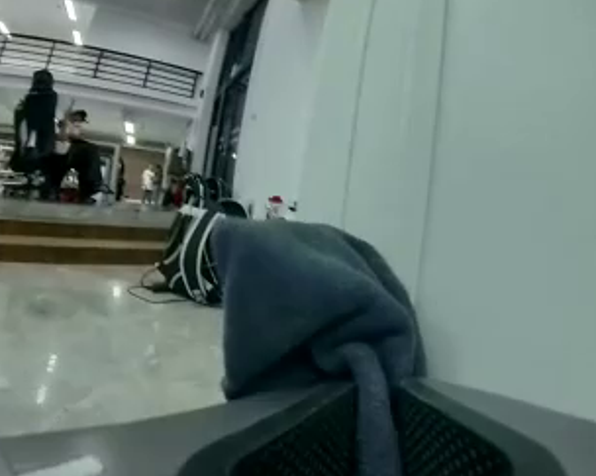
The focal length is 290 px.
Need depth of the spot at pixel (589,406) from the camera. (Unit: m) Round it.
0.06 m
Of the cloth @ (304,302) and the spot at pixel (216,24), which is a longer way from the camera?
the spot at pixel (216,24)
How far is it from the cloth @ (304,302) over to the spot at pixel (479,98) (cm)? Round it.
10 cm
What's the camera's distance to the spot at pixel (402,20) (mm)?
127 mm
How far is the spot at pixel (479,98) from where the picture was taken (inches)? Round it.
4 in
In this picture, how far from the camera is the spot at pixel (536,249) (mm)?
77 mm
